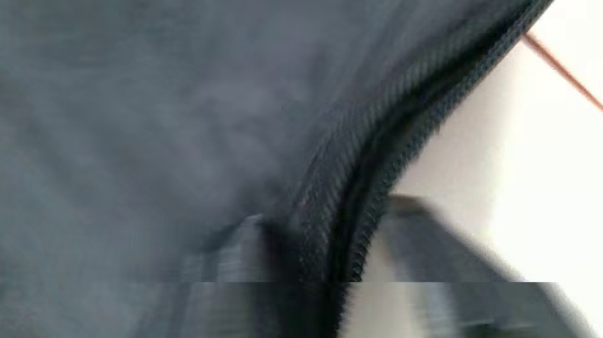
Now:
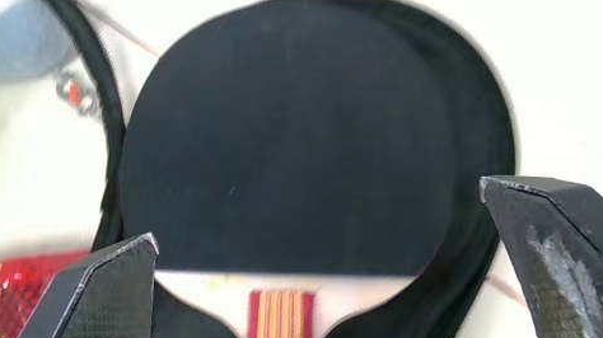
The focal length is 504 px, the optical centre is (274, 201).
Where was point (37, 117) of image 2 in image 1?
out of view
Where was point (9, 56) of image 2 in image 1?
out of view
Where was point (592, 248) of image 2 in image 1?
on the gripper
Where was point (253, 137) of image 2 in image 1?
out of view
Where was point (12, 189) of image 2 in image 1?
out of view
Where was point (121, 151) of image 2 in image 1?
out of view
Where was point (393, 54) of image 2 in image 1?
out of view
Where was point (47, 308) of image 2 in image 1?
on the gripper
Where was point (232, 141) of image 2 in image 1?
out of view
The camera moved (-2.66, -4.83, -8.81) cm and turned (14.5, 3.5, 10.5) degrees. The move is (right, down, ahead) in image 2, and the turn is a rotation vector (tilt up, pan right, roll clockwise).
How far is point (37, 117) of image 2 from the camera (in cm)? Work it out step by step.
Match in image 1: out of view, so can't triangulate
Depth by eye ~ 25.5 cm
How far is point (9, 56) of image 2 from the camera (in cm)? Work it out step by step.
Match in image 1: out of view, so can't triangulate
Depth by eye ~ 26.4 cm
